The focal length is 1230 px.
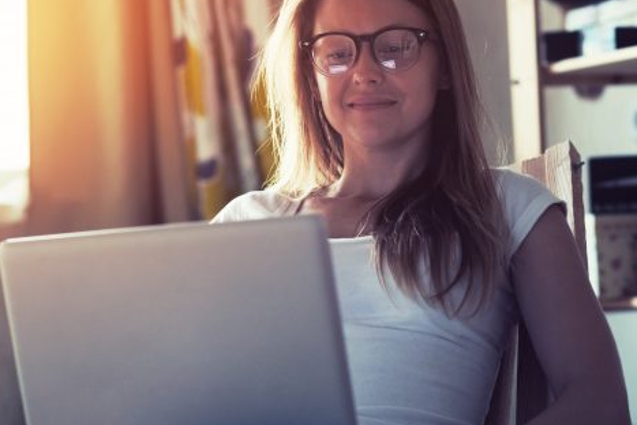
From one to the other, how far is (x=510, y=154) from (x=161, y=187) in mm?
790

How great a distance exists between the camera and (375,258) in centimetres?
136

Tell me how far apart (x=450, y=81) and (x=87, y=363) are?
0.62 m

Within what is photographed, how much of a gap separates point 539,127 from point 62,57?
109cm

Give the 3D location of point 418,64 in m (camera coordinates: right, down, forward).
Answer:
(0.11, -0.17, 1.43)

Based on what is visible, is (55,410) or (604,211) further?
(604,211)

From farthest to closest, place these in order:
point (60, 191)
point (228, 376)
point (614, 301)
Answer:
point (60, 191), point (614, 301), point (228, 376)

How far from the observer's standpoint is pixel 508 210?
1.33 metres

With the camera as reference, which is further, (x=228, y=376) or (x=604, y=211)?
(x=604, y=211)

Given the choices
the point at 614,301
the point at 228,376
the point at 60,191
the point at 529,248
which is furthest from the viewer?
the point at 60,191

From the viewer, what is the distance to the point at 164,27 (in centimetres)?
276

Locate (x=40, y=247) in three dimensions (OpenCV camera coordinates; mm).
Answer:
(-234, 29, 1025)

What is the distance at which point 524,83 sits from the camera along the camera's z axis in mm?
2262

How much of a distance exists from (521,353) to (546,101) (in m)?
1.48

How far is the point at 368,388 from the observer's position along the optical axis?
1.32 metres

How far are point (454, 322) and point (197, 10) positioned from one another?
1.61 metres

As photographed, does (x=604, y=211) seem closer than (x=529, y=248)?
No

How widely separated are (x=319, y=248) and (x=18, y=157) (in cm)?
195

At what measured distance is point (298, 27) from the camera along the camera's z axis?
1.54 meters

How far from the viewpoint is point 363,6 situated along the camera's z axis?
145 centimetres

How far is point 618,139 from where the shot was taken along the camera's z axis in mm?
2615

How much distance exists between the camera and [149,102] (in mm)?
2802

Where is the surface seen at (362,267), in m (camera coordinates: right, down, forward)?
(0.05, 0.06, 1.37)
